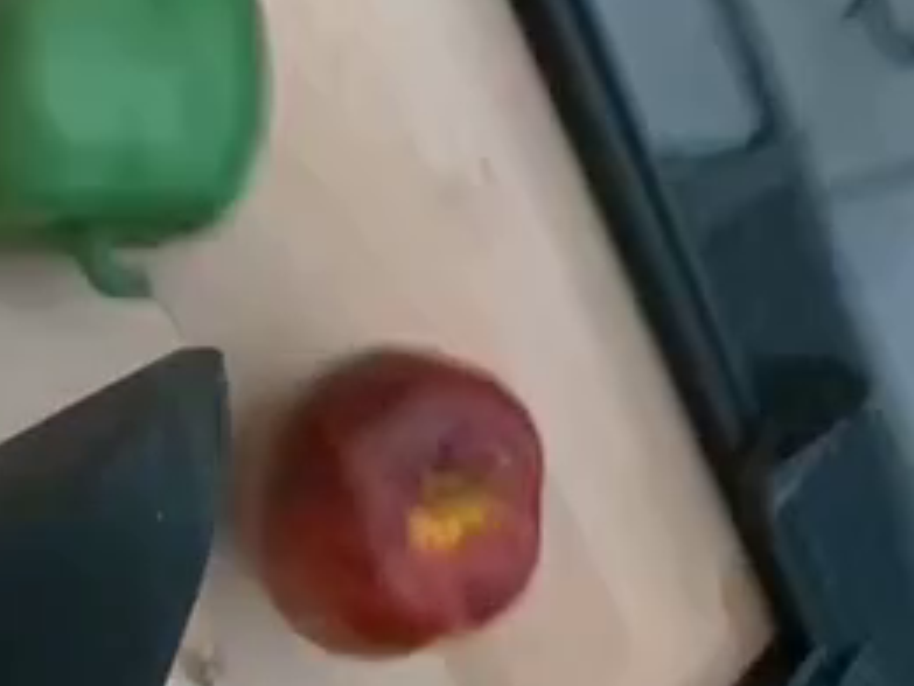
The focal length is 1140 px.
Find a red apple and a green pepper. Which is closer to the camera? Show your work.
Red apple: pixel (400, 498), depth ≈ 26.1 cm
Green pepper: pixel (85, 78), depth ≈ 23.5 cm
Depths: 23.5 < 26.1
Answer: green pepper
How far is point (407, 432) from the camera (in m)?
0.267
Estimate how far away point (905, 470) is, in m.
0.464
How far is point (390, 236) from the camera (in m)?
0.356
